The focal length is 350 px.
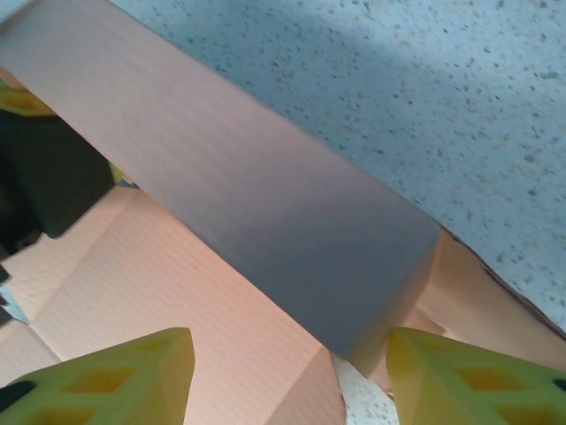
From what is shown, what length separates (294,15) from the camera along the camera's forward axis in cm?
20.6

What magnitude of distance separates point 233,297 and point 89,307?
0.092 meters

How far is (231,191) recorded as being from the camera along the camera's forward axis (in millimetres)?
87

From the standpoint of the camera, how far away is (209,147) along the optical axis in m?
0.092

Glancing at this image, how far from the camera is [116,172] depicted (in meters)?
0.157

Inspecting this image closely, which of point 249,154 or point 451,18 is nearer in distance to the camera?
point 249,154

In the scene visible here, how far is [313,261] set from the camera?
0.079 meters

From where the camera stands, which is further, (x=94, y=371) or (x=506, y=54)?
(x=506, y=54)

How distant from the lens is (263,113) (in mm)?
93

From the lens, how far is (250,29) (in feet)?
0.691

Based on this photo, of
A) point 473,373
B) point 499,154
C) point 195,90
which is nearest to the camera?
point 473,373

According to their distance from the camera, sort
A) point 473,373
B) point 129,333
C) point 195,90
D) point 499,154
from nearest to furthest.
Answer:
point 473,373, point 195,90, point 499,154, point 129,333

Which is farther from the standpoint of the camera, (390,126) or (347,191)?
(390,126)

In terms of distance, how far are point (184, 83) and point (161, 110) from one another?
1.0cm

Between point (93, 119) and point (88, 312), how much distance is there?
151 mm

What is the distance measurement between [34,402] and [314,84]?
18.8cm

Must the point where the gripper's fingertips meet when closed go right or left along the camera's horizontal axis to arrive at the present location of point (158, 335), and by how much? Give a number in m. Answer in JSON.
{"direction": "left", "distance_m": 0.032}

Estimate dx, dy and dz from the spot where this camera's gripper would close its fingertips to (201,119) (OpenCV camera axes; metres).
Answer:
(-0.024, -0.061, 0.002)

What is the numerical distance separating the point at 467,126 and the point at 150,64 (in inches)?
6.20

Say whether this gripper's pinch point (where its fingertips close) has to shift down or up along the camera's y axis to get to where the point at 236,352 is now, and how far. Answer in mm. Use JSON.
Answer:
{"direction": "down", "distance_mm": 39}

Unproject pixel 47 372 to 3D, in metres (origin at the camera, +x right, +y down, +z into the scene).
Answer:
(-0.047, 0.031, 0.068)

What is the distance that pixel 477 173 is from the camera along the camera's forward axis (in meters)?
0.178

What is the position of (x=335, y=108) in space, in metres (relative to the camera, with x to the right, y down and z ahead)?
(0.029, -0.061, 0.196)

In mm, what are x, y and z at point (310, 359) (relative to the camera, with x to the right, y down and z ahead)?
(14, 74, 178)

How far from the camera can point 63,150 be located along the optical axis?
0.424 feet

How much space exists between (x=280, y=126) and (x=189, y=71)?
34 millimetres

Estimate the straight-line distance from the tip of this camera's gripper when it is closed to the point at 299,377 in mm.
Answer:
98
